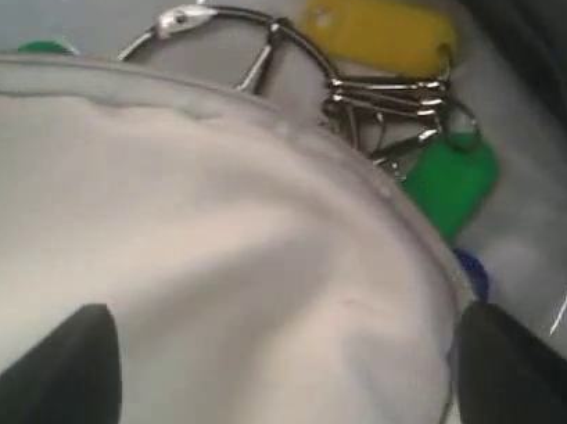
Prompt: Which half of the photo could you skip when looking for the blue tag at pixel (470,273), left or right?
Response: left

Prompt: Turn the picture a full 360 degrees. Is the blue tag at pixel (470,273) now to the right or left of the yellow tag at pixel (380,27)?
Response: right

